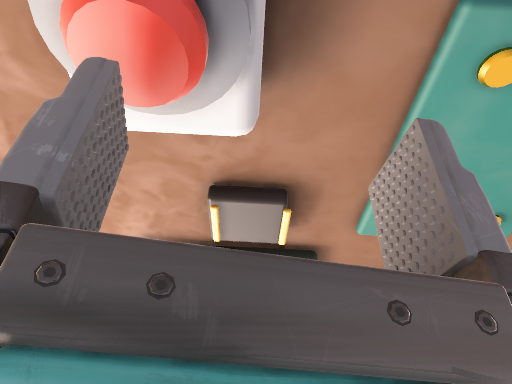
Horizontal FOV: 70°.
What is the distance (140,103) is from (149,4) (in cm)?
3.8

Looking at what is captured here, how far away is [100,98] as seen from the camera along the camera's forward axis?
98 millimetres

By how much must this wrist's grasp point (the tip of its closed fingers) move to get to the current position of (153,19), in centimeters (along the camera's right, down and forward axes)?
(-3.4, -3.2, -1.7)

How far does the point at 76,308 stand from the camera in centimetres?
5.7

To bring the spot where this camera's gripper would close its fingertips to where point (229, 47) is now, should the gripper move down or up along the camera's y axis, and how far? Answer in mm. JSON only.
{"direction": "up", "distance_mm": 34}

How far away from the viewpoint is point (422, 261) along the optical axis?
105 millimetres

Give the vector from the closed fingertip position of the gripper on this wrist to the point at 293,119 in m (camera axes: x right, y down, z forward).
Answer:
(0.021, -0.026, 0.104)

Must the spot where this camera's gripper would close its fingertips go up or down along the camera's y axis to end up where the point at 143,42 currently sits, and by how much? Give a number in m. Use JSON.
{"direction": "up", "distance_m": 0.028}

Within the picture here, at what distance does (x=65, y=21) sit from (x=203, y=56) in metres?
0.044

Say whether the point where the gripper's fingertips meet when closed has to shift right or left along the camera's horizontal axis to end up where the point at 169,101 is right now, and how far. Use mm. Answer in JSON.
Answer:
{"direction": "left", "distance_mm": 35}

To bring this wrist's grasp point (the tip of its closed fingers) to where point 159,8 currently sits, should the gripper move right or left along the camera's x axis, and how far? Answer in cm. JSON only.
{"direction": "left", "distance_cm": 3.2}

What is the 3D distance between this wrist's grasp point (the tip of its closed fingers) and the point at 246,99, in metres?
0.047

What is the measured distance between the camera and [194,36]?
0.122 m

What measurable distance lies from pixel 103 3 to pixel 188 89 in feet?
0.128

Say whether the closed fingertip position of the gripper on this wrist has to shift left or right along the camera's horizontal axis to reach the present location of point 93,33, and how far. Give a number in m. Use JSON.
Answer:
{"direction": "left", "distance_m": 0.054}

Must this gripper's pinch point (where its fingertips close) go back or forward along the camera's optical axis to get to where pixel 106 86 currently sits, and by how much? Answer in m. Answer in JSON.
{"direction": "back", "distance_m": 0.029}

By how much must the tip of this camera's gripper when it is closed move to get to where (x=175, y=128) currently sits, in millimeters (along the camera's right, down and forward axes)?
(-43, -11, 55)

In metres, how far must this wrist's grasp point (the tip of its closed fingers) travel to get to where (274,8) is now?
0.086

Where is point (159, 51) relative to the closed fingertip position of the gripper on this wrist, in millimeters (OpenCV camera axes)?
(-34, -26, -9)

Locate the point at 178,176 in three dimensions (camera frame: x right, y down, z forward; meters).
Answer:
(-0.059, -0.012, 0.282)
